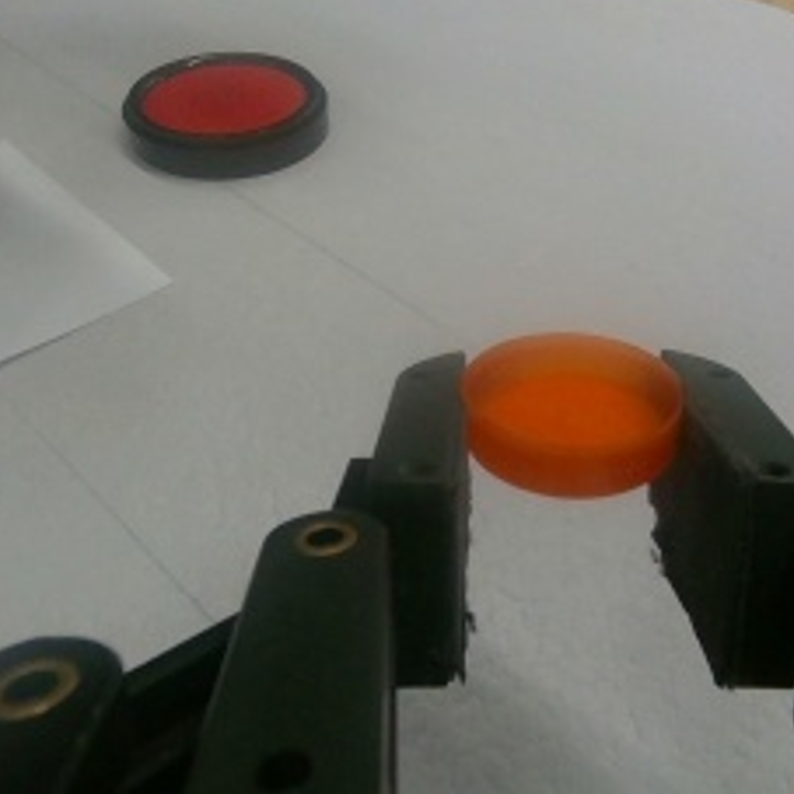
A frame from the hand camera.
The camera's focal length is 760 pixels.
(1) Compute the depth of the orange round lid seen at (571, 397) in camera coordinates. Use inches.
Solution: Roughly 3.3 inches
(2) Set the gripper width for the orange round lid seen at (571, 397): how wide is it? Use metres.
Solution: Roughly 0.022 metres
